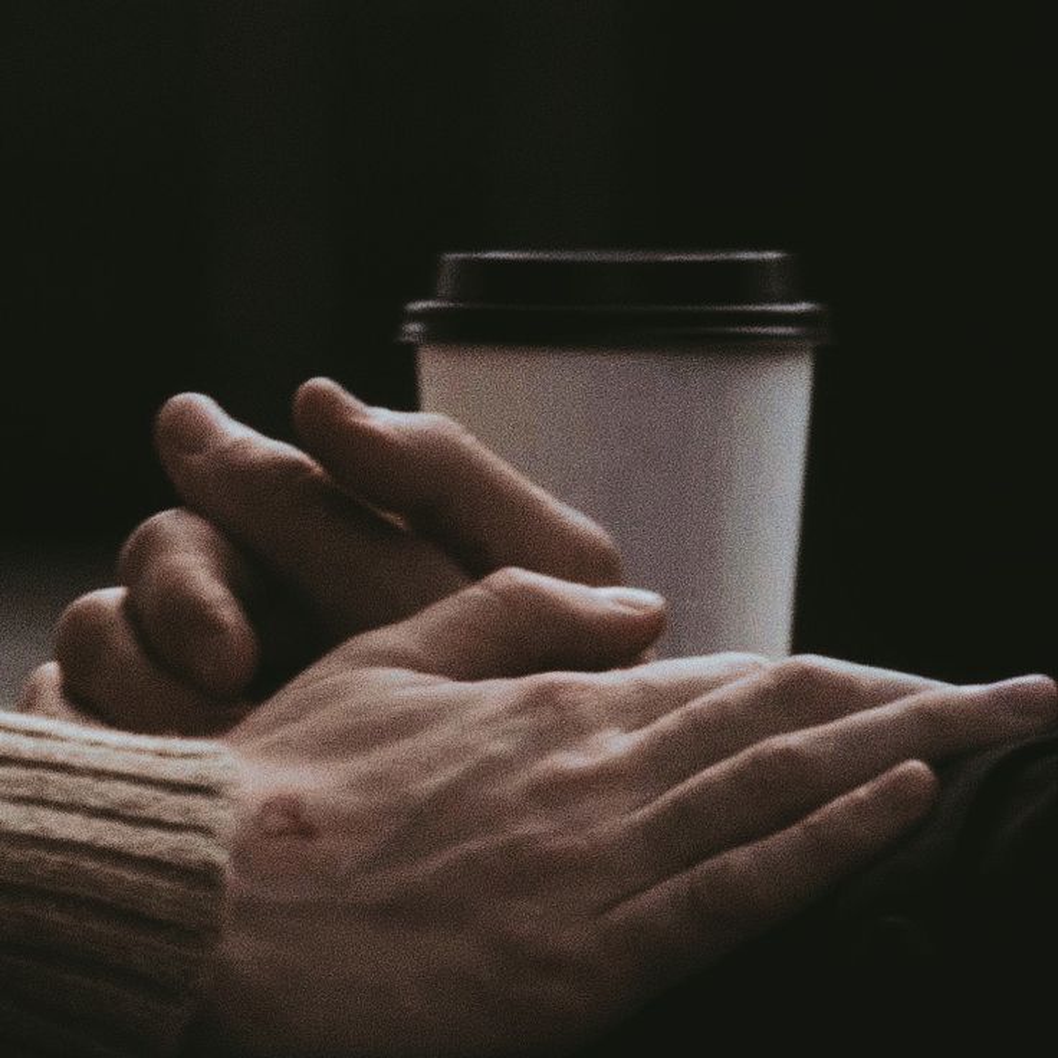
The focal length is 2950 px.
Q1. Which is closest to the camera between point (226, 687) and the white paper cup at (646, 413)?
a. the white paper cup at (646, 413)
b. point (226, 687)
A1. b

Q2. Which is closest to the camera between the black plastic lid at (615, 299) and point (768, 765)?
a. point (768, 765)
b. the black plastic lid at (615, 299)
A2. a

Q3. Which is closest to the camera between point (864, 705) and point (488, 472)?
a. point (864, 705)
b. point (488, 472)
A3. a

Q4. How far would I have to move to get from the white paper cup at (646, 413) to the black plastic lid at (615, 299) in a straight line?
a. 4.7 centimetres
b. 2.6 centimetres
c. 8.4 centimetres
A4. b

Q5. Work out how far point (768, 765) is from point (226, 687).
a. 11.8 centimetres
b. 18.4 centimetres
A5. a

